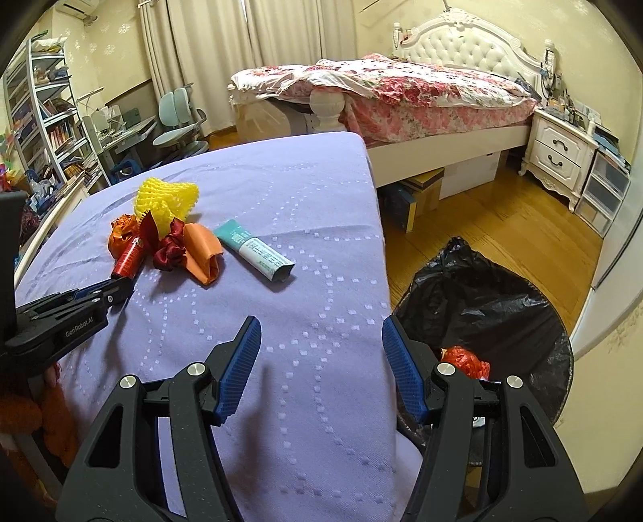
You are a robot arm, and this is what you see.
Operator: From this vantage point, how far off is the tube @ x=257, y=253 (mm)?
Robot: Approximately 168 millimeters.
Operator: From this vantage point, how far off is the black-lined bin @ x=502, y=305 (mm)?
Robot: Approximately 289 millimeters.
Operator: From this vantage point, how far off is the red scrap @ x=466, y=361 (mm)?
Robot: Approximately 251 millimeters.
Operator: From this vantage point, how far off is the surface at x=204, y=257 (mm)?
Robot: Approximately 167 millimeters.
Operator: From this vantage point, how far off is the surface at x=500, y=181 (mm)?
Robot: Approximately 1277 millimeters.
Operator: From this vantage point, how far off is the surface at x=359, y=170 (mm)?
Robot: Approximately 256 millimeters.
